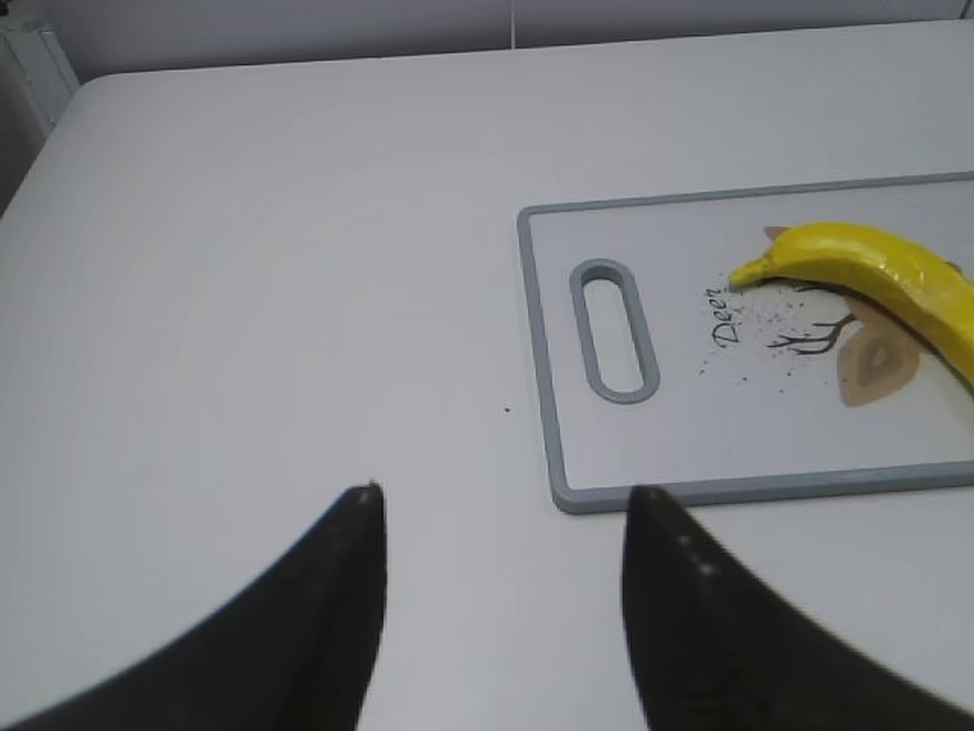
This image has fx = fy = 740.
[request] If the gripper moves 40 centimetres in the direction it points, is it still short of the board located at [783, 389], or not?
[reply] No.
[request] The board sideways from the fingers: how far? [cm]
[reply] Right 15.0 centimetres.
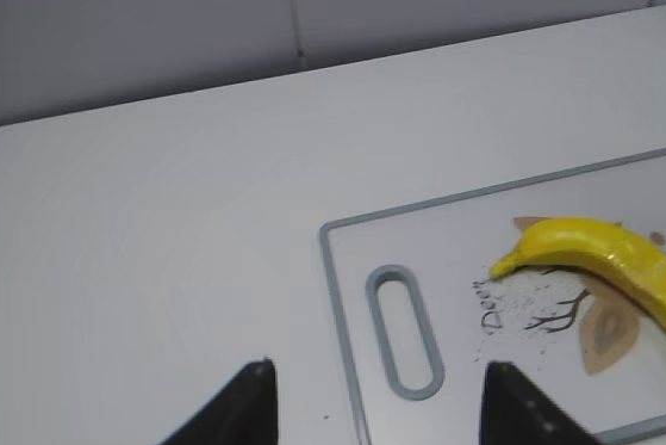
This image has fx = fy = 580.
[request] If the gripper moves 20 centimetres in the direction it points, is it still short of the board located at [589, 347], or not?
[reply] Yes.
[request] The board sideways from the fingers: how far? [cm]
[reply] Right 14.5 centimetres.
